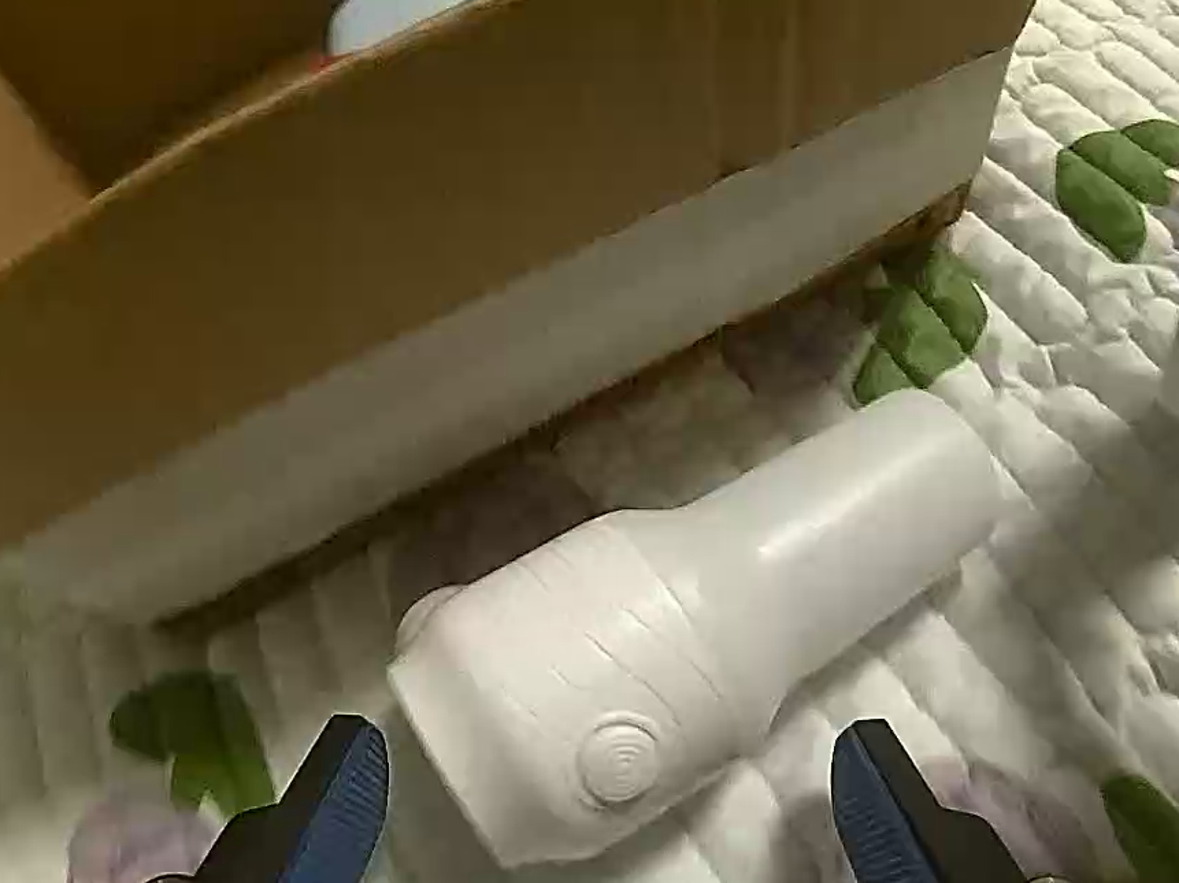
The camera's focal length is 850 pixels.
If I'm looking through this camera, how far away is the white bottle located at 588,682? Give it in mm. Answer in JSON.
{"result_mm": 98}
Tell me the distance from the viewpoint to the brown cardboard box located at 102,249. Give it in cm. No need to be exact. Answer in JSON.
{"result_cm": 8}
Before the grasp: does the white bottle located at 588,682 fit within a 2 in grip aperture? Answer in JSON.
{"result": true}
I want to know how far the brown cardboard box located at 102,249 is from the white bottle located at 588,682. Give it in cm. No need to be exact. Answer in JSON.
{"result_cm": 7}
